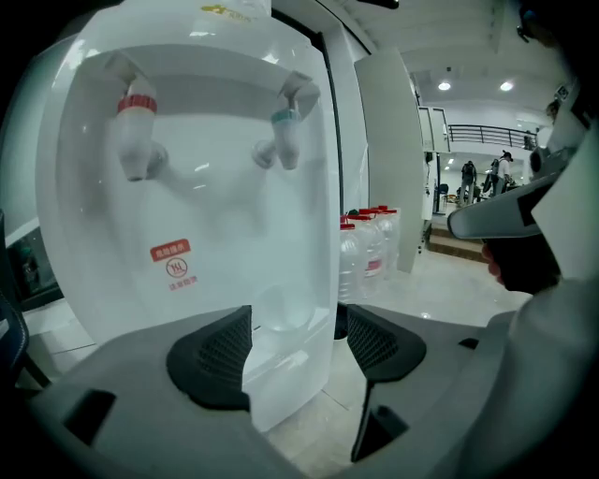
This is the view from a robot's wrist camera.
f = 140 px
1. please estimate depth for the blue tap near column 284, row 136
10 cm
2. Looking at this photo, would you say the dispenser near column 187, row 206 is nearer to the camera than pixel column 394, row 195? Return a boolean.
true
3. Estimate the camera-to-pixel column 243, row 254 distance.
14 cm
